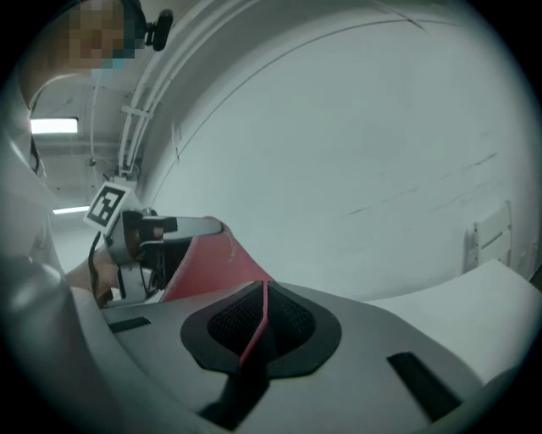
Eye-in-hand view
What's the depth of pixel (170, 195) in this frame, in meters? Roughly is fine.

Close to 1.27 m.

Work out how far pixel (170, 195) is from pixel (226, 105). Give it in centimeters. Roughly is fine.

Best guess: 113 cm.

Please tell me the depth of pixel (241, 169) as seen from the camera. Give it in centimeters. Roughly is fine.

Maybe 74 cm.

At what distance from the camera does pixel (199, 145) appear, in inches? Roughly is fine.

Estimated at 37 in.

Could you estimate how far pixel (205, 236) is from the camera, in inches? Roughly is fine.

Pixel (205, 236) sits about 6 in away.

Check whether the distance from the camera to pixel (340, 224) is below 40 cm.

No.

